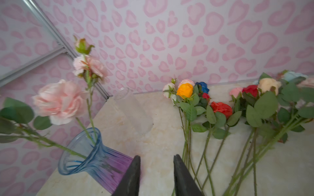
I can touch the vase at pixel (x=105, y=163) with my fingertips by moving 4.7 inches left, 6.4 inches down and 4.3 inches forward.
